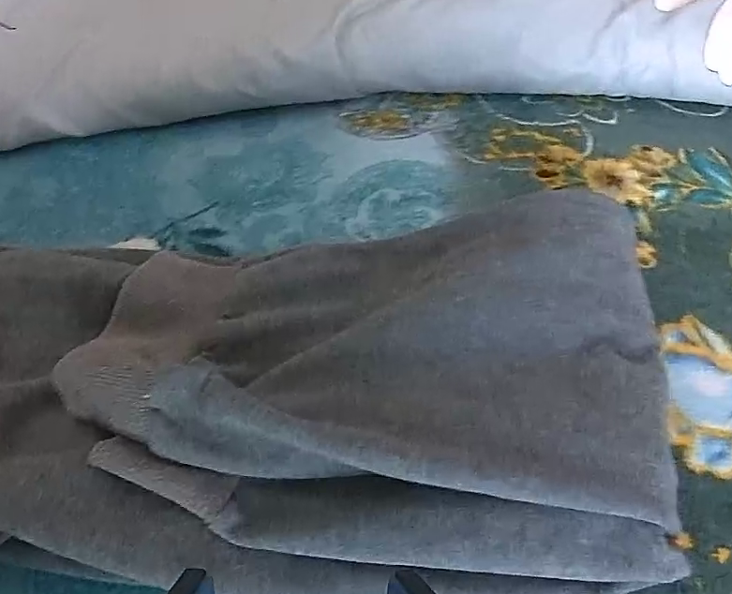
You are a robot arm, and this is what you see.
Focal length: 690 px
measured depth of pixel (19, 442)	27.5 centimeters
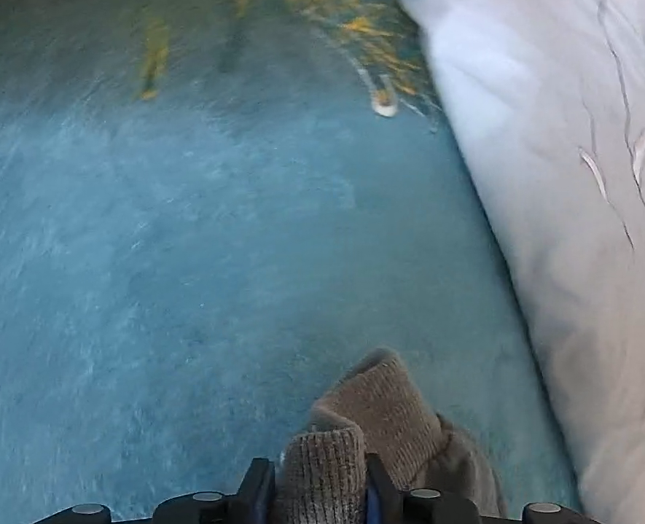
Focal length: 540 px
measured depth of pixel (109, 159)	18.8 centimeters
